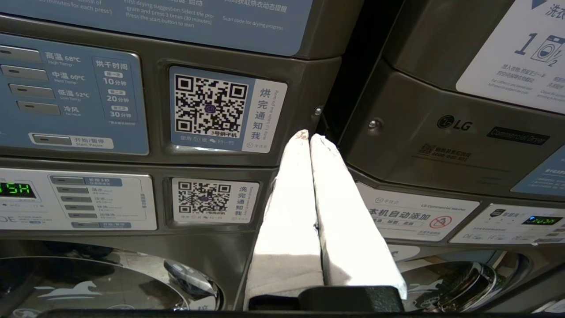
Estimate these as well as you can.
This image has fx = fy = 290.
Question: Could a parallel gripper set to 1.5 in close around the QR code sticker at column 210, row 98? Return JSON.
Answer: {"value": false}

